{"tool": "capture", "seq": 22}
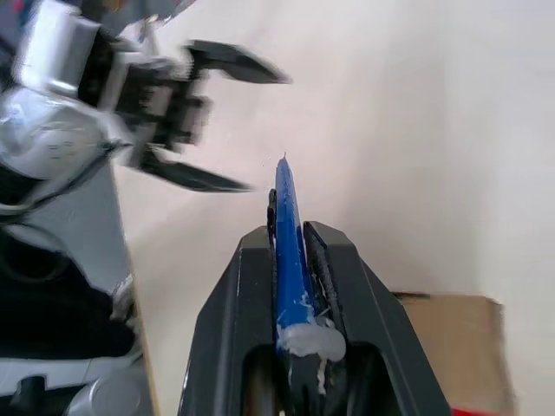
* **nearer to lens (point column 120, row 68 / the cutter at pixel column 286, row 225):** the cutter at pixel column 286, row 225
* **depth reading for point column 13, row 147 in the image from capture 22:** 24 centimetres
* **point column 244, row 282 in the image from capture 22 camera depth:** 7 centimetres
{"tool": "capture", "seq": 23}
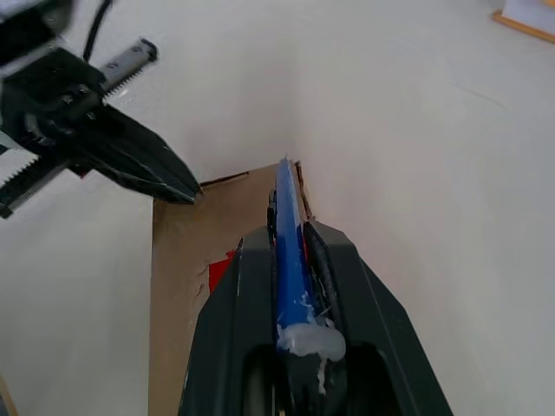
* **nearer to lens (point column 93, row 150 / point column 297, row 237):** point column 297, row 237
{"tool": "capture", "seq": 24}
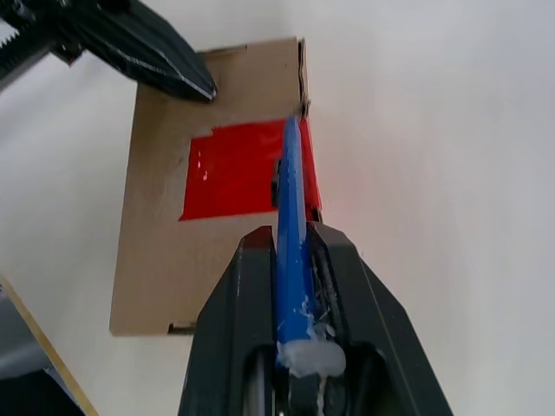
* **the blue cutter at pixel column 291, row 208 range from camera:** 8 centimetres
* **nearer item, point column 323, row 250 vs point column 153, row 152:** point column 323, row 250
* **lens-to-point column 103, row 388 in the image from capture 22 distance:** 46 centimetres
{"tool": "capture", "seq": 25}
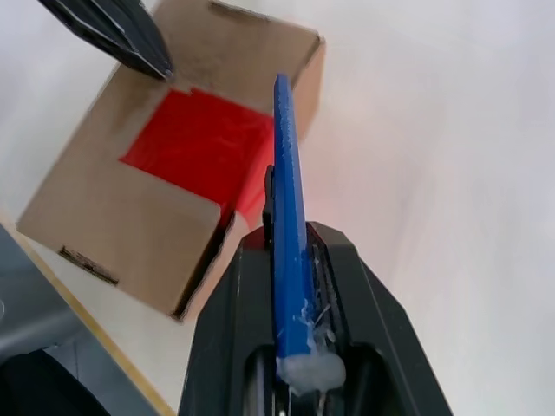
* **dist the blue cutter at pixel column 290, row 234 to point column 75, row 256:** 10 centimetres
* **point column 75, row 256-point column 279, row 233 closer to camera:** point column 279, row 233
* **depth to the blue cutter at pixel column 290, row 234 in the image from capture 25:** 7 centimetres
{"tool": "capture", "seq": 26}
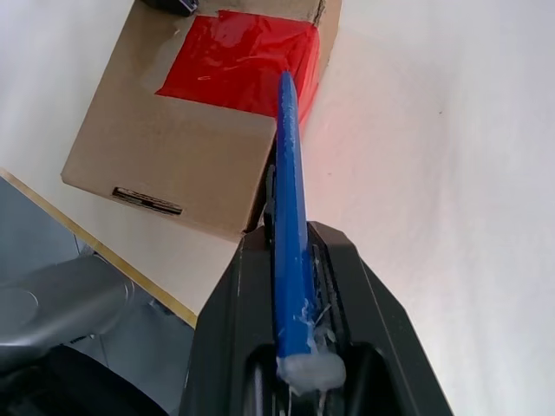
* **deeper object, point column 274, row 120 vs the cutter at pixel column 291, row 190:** point column 274, row 120
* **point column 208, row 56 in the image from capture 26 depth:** 14 centimetres
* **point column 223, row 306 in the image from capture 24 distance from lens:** 7 centimetres
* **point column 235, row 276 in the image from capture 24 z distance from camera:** 7 centimetres
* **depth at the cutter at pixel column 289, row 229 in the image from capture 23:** 9 centimetres
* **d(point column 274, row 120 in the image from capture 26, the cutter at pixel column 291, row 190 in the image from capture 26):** 5 centimetres
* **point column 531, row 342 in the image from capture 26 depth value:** 17 centimetres
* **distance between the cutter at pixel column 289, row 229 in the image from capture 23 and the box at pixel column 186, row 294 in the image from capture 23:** 8 centimetres
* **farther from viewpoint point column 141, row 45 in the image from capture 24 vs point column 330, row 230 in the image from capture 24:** point column 141, row 45 in the image from capture 24
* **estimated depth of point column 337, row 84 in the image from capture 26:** 20 centimetres
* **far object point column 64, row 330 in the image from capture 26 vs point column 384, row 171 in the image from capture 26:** point column 64, row 330 in the image from capture 26
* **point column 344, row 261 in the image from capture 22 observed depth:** 7 centimetres
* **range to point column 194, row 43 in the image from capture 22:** 23 centimetres
